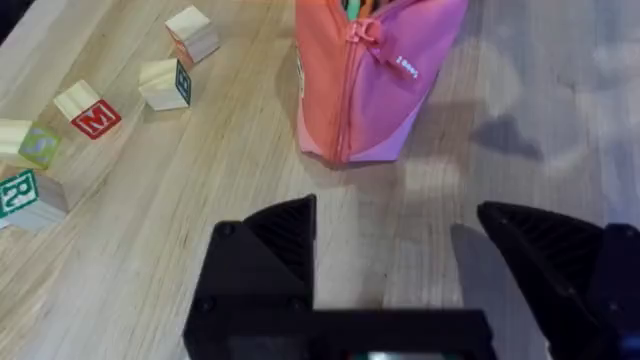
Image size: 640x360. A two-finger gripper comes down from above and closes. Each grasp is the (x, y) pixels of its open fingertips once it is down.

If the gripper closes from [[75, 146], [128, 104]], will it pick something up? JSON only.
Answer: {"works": true}

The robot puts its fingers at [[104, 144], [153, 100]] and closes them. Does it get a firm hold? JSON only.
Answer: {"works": false, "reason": "slips"}

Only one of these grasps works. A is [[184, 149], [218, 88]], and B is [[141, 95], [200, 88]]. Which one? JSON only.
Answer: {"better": "B", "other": "misses"}

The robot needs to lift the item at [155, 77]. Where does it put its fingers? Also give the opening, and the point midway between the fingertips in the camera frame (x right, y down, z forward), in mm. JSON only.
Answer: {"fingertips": [[126, 102], [215, 87]], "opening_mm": 78, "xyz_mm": [-125, -76, 312]}

